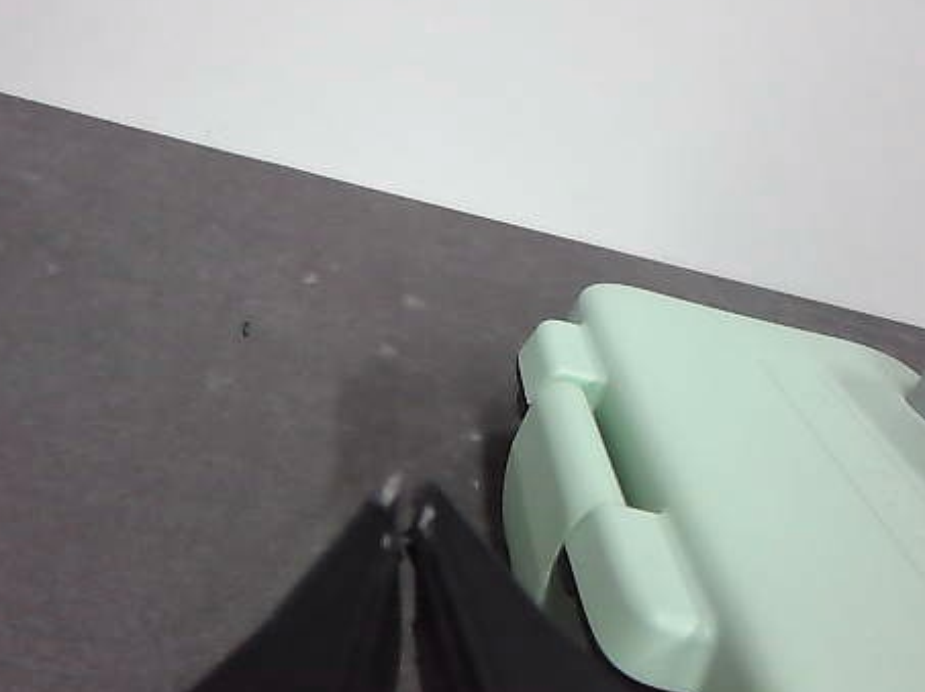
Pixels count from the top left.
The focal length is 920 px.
the griddle at (801, 541) along-axis distance ahead of gripper:
12.3 cm
the griddle at (801, 541) lateral position vs fingertips:
right 11.3 cm
in-hand camera vertical offset from the tool axis to the griddle at (801, 541):
down 9.1 cm
